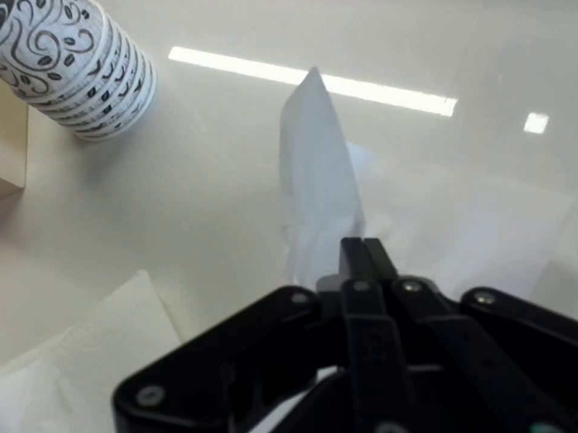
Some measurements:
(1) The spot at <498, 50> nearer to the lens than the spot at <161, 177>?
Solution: Yes
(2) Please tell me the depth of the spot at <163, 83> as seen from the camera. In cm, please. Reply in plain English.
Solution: The distance between the lens and the spot at <163, 83> is 34.7 cm.
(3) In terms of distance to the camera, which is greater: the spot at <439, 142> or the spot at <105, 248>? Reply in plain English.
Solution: Between the spot at <439, 142> and the spot at <105, 248>, the object deeper in the scene is the spot at <105, 248>.
